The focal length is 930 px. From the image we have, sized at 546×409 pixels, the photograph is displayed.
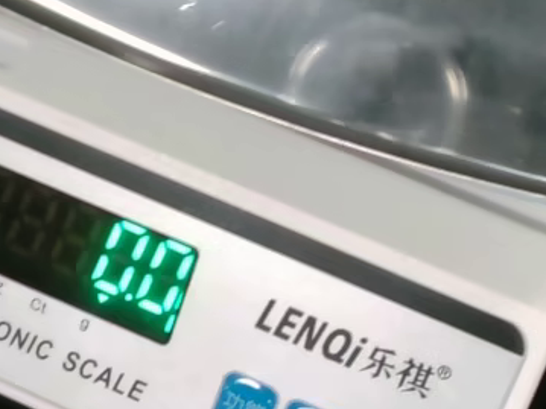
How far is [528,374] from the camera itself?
0.202 metres

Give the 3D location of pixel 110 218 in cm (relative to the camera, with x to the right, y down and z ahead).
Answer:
(-3.9, 0.3, 22.5)

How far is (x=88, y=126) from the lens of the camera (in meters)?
0.223

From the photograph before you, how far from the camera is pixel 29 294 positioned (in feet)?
0.765

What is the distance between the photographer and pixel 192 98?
0.719ft

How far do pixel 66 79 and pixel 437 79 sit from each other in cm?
8.7

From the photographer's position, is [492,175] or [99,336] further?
[99,336]

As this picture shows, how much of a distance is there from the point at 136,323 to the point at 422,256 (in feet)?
0.232

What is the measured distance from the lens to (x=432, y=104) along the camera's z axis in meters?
0.201

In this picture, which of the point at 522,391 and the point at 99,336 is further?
the point at 99,336

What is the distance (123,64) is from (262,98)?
1.21 inches

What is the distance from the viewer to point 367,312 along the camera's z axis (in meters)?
0.210

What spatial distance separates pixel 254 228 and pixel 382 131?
0.039 m

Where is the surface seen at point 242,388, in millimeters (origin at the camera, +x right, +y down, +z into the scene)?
(-7, 43, 219)

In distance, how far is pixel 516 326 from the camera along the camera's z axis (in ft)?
0.664

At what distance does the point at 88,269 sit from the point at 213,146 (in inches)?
1.72

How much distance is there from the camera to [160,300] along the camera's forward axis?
0.223m

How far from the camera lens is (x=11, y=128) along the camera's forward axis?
0.229m

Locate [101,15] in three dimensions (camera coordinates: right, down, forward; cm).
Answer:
(-3.7, -4.1, 20.9)
